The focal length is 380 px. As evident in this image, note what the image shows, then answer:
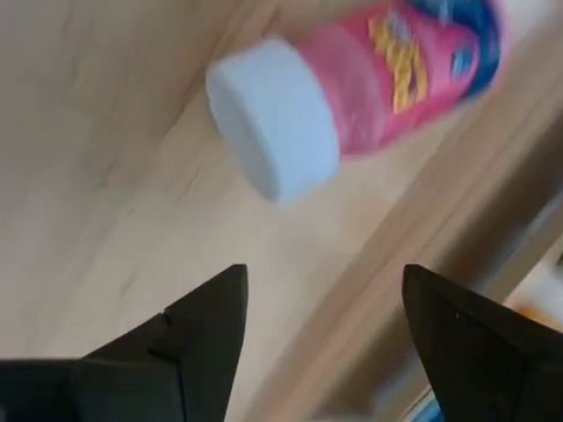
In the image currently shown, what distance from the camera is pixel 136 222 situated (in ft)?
0.387

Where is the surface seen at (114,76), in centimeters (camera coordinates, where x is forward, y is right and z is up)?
(9.4, -4.1, 3.3)

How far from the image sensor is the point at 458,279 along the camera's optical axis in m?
0.261

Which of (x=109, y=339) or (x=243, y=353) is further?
(x=243, y=353)

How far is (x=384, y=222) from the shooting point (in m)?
0.182

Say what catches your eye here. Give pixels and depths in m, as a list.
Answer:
- pink bottle (373,72): 0.084 m

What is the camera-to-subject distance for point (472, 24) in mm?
94

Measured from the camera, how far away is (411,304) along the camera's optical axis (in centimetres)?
9.8

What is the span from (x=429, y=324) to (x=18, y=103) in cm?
10.7

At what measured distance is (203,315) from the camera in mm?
73

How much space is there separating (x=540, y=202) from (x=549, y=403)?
0.259 metres

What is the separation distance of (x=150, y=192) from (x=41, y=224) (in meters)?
0.029

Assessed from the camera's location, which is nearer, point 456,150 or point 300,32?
point 300,32

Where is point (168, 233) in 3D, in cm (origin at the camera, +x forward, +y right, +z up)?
(12.6, -3.7, -0.7)

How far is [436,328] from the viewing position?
0.277 feet

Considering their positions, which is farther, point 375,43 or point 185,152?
point 185,152

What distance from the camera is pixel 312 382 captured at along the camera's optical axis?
0.234 metres

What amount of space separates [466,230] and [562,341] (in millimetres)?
181
